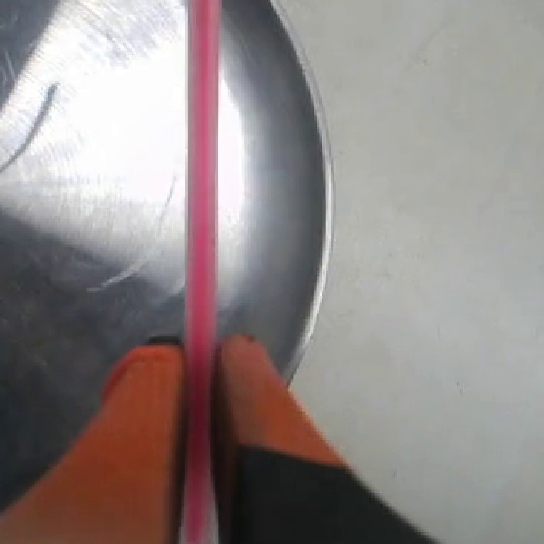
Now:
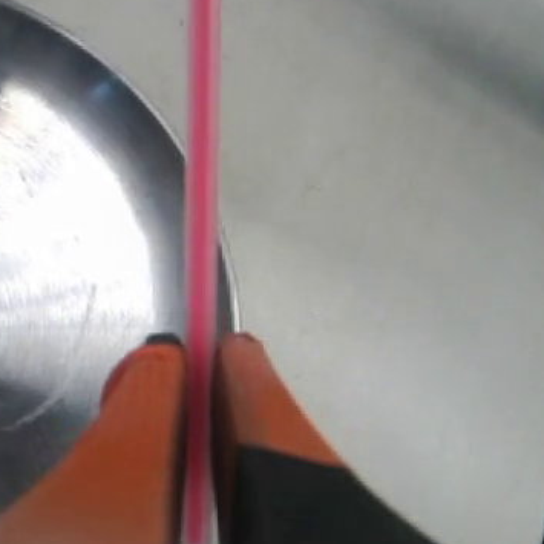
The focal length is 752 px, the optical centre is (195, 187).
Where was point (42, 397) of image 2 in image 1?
[127, 262]
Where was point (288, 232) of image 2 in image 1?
[386, 109]
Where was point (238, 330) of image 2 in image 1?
[329, 208]
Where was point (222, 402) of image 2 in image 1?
on the gripper
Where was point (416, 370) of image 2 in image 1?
[513, 260]
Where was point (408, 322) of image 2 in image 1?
[508, 210]
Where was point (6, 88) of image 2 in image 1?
out of view
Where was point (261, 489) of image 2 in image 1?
on the gripper
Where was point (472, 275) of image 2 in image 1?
out of view
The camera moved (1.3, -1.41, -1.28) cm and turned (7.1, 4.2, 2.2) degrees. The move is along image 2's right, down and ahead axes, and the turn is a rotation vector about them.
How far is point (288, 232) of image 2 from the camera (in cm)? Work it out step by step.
Match in image 1: (386, 109)
Lens distortion: small
Without the rotation = (386, 109) rotated by (-7.1, -4.2, -2.2) degrees = (326, 197)
Disparity in x = 326 − 288 = 38 px
Pixels from centre = 326 − 195 = 131 px
Depth = (focal length × move right − pixels from centre × move ahead) / disparity = (752 × 1.3 − 131 × (-1.28)) / 38 = (977.6 − (-167.68)) / 38 = 1145.28 / 38 = 30.1 cm
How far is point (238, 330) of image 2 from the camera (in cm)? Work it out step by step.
Match in image 1: (329, 208)
Lens distortion: small
Without the rotation = (329, 208) rotated by (-7.1, -4.2, -2.2) degrees = (276, 297)
Disparity in x = 276 − 238 = 38 px
Pixels from centre = 276 − 195 = 81 px
Depth = (focal length × move right − pixels from centre × move ahead) / disparity = (752 × 1.3 − 81 × (-1.28)) / 38 = (977.6 − (-103.68)) / 38 = 1081.28 / 38 = 28.5 cm
